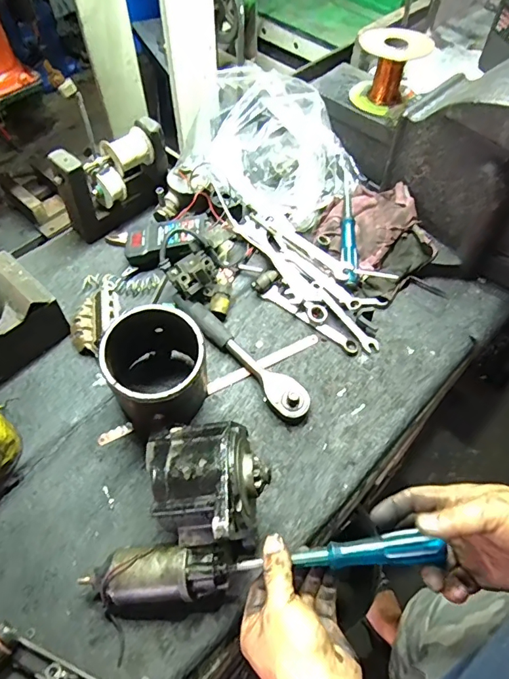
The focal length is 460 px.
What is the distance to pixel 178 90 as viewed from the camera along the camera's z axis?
2.846 ft

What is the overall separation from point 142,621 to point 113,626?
3.0 cm

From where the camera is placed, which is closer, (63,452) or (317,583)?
(317,583)

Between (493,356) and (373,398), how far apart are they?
2.937 ft

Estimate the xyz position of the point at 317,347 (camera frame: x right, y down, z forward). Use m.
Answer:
(0.086, 0.010, 0.625)

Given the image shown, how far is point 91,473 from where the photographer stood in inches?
20.78

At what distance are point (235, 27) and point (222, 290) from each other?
67.5 cm

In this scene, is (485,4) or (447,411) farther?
(447,411)

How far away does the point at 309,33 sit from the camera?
4.016ft

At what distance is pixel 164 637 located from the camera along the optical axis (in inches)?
17.50

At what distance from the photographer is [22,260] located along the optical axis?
678 mm

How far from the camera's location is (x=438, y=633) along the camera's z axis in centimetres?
51.0

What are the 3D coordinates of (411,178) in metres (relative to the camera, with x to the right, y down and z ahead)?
(0.223, -0.227, 0.648)

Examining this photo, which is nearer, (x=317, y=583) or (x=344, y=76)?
(x=317, y=583)

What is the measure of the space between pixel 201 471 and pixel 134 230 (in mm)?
410

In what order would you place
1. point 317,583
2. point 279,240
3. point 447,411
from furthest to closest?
point 447,411 > point 279,240 > point 317,583

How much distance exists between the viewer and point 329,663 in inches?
13.59

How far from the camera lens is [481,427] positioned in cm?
135.5

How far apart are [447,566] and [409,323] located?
12.87 inches

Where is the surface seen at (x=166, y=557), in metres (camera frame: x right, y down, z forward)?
(-0.083, 0.206, 0.432)

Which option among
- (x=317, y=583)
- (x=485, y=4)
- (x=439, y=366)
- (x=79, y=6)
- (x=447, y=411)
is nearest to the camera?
(x=317, y=583)

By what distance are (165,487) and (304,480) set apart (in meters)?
0.18

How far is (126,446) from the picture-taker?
545mm
